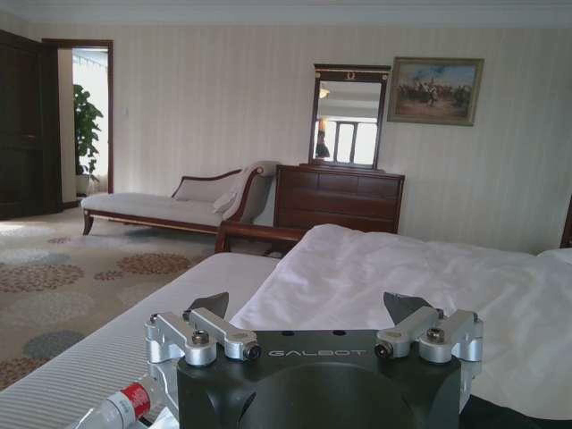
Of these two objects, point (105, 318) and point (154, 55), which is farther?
point (154, 55)

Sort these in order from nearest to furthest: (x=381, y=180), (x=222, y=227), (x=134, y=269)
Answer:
(x=222, y=227) < (x=134, y=269) < (x=381, y=180)

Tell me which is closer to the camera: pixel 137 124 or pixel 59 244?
pixel 59 244

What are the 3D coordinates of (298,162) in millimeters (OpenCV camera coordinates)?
(110, -606, 3744)

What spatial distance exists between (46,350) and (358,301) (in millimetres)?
1519

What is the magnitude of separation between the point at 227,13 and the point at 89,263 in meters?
2.799

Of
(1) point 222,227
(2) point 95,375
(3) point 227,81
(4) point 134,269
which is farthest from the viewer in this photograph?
(3) point 227,81

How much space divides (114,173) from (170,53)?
5.046 feet

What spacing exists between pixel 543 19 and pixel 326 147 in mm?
2206

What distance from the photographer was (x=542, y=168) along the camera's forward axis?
329.8 centimetres

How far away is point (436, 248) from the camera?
1501 mm

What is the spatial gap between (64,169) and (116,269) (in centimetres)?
273.9

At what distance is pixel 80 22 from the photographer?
13.106ft

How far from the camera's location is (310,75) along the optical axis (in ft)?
11.759

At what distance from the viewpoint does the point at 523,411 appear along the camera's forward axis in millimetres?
510

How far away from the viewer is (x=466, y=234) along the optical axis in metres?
3.520

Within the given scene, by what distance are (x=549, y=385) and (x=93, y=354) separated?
0.958 meters

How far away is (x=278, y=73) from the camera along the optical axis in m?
3.643

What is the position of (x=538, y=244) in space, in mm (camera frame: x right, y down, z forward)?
(2439, 244, 3399)

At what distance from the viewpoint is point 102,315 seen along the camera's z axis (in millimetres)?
1959

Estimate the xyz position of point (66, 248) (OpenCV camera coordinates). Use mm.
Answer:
(-1936, 259, 3062)

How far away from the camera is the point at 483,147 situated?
3375 mm

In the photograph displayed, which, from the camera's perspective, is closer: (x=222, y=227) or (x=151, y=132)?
(x=222, y=227)
